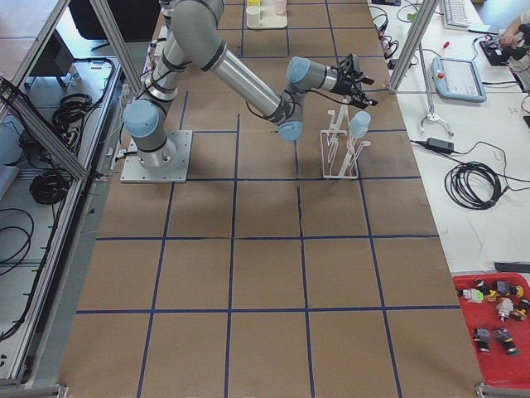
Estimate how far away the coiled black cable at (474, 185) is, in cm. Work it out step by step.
Edges: (456, 165), (491, 205)
Physical size ≈ 20.4 cm
Apparent size = sqrt((491 - 456)^2 + (205 - 165)^2) = 53 px
Focal length ≈ 310 px
Depth = focal length * physical size / apparent size = 310 * 20.4 / 53 = 119.3 cm
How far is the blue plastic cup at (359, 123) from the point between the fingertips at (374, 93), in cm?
11.5
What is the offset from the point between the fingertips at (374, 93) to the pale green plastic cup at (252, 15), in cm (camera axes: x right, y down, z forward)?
-44.3, -58.4, 53.6
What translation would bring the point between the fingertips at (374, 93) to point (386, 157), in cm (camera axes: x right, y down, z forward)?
10.5, 20.2, 16.3
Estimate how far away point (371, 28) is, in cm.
164.5
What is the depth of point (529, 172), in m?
1.270
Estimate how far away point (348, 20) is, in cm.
169.2
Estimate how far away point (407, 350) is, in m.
0.886
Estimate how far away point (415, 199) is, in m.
1.126
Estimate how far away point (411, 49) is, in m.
1.211
